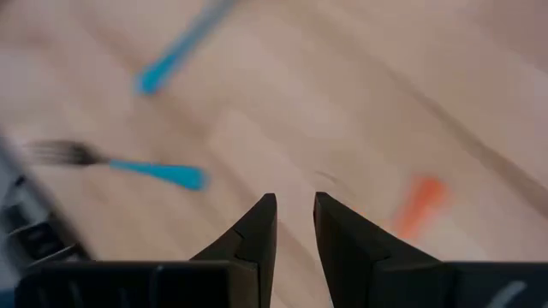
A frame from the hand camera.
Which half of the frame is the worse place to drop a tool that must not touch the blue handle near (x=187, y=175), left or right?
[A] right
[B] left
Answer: B
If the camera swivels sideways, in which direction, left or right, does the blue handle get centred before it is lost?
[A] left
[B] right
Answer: A
